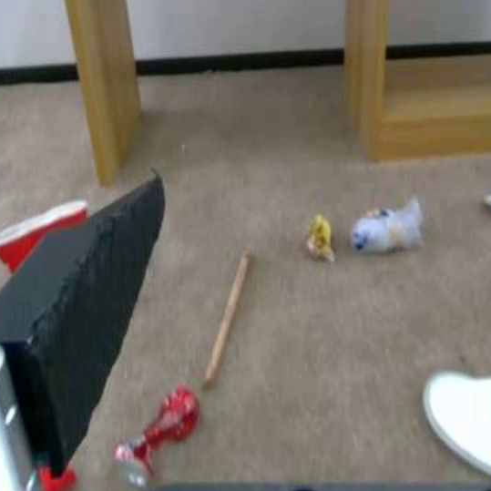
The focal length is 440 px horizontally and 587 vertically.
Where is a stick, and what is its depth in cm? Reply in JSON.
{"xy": [246, 256], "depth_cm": 85.7}
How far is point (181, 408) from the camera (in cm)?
59.6
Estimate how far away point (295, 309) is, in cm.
77.5
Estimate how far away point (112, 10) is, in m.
1.157
